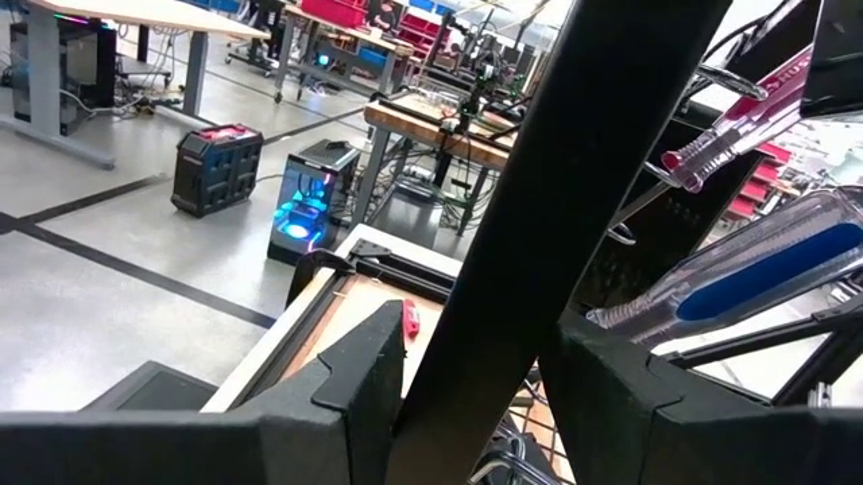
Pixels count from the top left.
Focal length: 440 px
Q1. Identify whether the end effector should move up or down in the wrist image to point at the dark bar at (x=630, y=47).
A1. up

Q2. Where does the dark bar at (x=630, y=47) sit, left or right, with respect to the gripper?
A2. right

